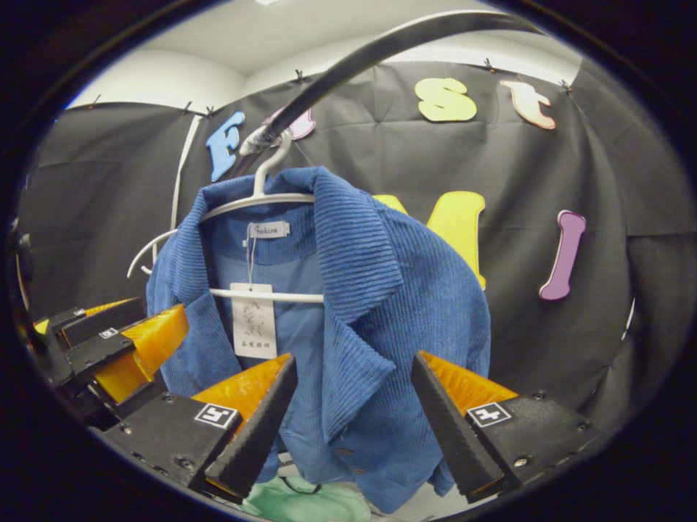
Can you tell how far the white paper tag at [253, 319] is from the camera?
Around 22.8 centimeters.

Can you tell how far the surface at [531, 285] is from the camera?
Around 50.2 centimeters.

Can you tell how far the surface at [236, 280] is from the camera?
Around 22.9 centimeters.

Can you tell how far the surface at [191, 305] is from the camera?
Around 19.0 centimeters.

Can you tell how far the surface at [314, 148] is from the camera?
Around 69.1 centimeters.

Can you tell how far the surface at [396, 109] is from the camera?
Around 61.8 centimeters.

